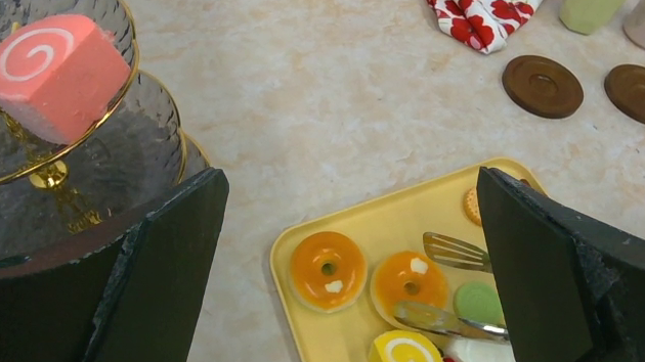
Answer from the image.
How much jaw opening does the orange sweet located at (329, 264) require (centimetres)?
6.7

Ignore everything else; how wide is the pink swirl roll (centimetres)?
5.8

